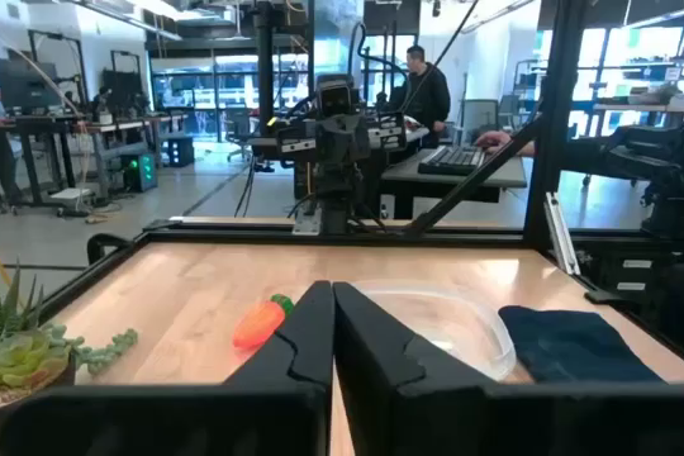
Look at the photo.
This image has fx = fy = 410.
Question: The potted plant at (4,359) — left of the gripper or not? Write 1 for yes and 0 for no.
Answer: 1

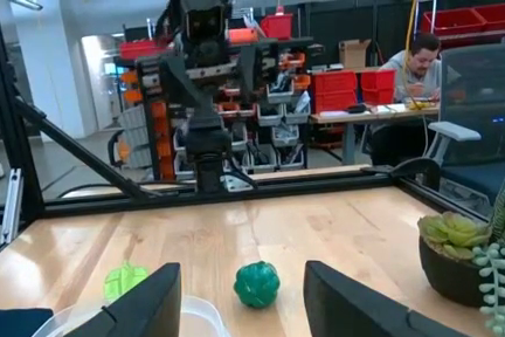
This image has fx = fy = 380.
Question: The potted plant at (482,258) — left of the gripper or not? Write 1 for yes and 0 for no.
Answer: 0

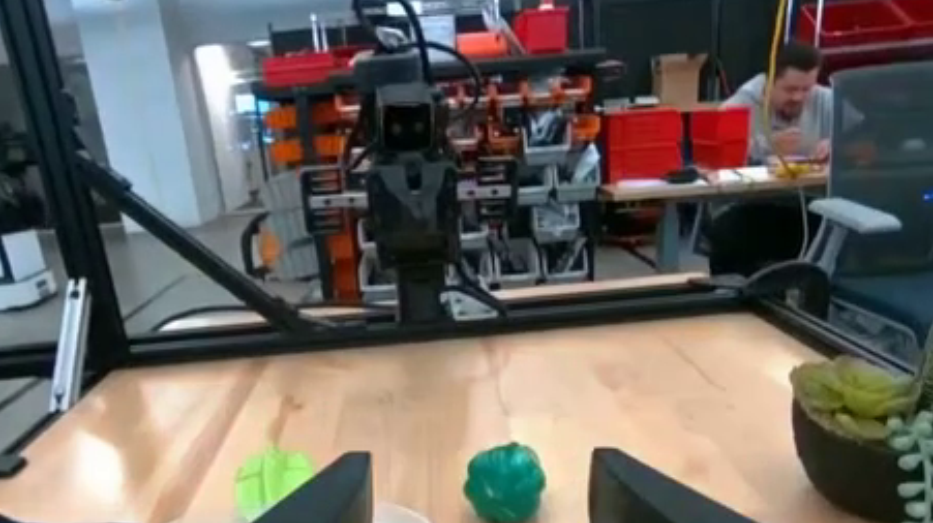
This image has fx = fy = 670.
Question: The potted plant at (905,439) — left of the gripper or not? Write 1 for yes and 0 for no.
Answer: 0

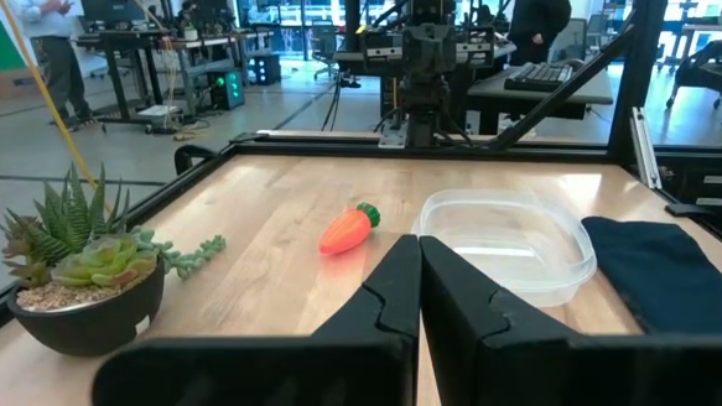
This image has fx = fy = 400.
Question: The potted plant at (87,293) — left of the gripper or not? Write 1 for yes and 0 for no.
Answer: 1

